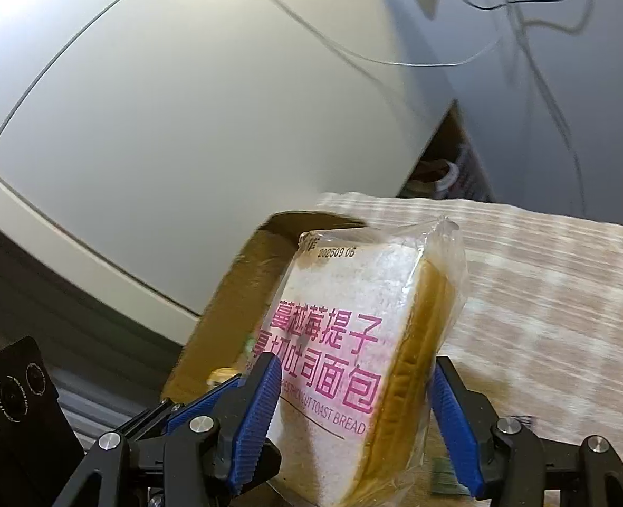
Input: Report the depth value at point (242,187). Round it.
Output: The camera is 39cm from point (242,187).
Input: Judging by depth only, is the box at (221,326) nearer to the viewer than the bread bag at (347,326)? True or false?
Output: false
Input: How far is the white cabinet at (163,103) from where the picture was taken? Round it.
Output: 31cm, roughly.
Input: Find the distance between point (471,421) and the camera. Round it.
Output: Estimated at 7cm.
